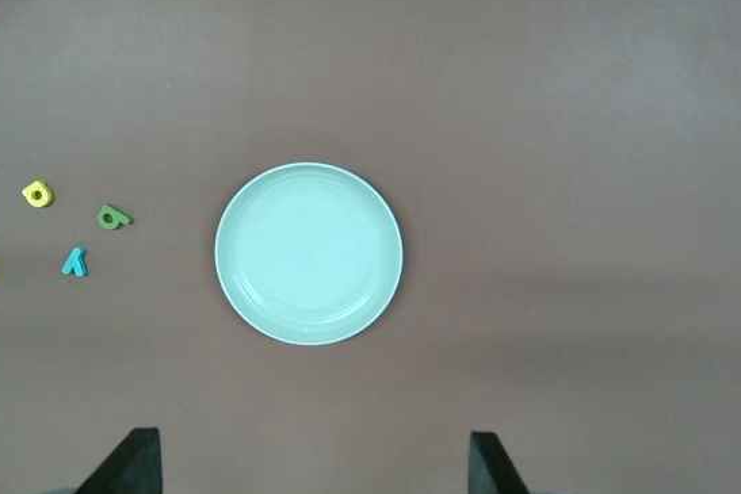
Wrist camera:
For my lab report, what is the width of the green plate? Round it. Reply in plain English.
The physical width of the green plate comes out to 8 inches.
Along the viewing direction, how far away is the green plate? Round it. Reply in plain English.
In this image, the depth of the green plate is roughly 23 inches.
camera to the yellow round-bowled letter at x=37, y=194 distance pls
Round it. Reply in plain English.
The estimated depth of the yellow round-bowled letter at x=37, y=194 from the camera is 22 inches.
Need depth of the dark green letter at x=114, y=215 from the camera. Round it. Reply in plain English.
From where the picture was taken, the dark green letter at x=114, y=215 is about 22 inches away.
